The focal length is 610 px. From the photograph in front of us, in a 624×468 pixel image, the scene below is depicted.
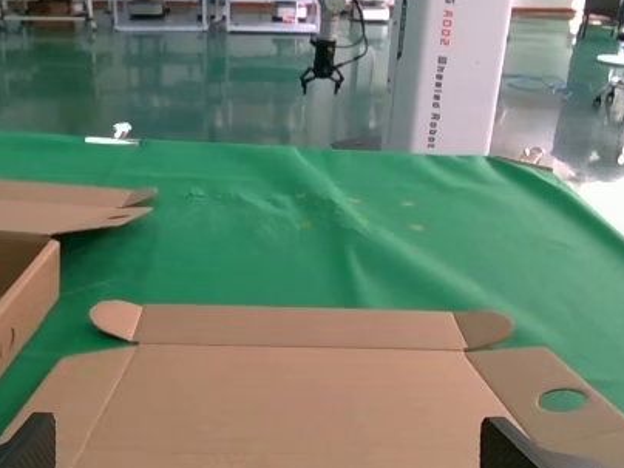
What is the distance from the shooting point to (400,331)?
0.462 m

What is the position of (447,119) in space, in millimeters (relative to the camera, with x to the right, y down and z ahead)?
(358, -307, 1642)

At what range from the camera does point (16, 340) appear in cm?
40.2

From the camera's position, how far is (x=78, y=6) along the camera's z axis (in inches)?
207.77

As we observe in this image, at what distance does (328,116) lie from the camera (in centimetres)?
336.2

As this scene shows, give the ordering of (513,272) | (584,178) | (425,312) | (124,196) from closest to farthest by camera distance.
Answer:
(425,312) → (513,272) → (124,196) → (584,178)

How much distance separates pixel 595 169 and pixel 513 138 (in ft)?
1.600

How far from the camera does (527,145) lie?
3.255 m

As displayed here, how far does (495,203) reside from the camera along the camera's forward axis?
0.694 meters

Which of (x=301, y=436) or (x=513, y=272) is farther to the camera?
(x=513, y=272)

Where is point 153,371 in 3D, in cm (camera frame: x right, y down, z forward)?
(-10.2, 8.8, 38.8)

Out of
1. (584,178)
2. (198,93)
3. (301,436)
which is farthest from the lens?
(198,93)

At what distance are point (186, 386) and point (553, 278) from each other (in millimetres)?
345

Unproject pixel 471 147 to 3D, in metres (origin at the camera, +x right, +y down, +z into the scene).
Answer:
(0.430, -0.237, 1.681)

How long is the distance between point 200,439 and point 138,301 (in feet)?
0.609

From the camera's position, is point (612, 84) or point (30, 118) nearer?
point (30, 118)

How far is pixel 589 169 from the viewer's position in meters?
3.014

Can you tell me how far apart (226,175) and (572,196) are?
39.9cm

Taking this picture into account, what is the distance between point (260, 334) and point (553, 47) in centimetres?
530.5

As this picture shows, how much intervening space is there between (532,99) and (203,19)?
296.2 centimetres

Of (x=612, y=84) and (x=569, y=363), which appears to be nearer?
(x=569, y=363)

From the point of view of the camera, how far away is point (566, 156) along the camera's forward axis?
3145 mm

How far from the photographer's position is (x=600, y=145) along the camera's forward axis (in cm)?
333.7
